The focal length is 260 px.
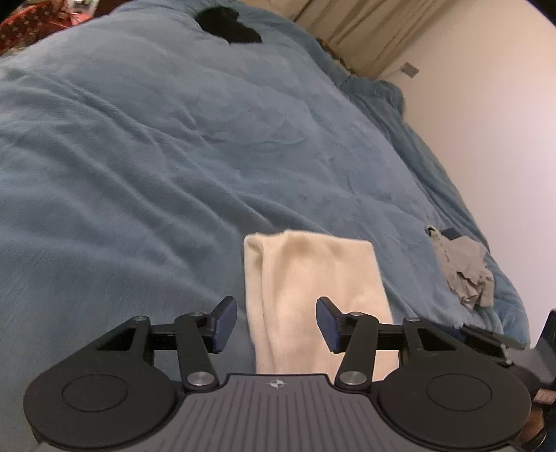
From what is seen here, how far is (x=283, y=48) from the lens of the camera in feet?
2.656

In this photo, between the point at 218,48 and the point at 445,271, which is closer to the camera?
the point at 445,271

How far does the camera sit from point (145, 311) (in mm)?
135

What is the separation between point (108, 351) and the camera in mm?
65

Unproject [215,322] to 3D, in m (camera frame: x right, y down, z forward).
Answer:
(-0.025, 0.032, 0.098)

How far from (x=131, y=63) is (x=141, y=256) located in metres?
0.336

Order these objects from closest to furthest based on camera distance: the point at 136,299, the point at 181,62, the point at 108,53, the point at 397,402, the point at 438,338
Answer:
the point at 397,402, the point at 438,338, the point at 136,299, the point at 108,53, the point at 181,62

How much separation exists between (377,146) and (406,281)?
1.160 feet

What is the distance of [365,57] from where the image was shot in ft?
4.676

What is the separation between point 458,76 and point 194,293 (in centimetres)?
173.9

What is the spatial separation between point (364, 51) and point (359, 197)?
1690 millimetres

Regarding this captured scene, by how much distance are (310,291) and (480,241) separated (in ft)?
3.218

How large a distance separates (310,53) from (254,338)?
4.841 feet

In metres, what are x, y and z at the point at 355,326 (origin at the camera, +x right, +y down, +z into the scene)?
(0.031, 0.034, 0.098)

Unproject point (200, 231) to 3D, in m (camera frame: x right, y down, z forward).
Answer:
(-0.069, -0.010, 0.223)

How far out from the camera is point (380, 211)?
403 millimetres

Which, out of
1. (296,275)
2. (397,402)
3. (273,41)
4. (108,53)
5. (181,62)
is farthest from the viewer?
(273,41)

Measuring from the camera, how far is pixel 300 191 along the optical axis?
33.3 centimetres

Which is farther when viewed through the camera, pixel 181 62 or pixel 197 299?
pixel 181 62

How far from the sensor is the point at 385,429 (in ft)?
0.140

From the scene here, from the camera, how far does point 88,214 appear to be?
0.145 meters

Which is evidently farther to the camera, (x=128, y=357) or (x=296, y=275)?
(x=296, y=275)

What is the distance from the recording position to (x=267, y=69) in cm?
56.5
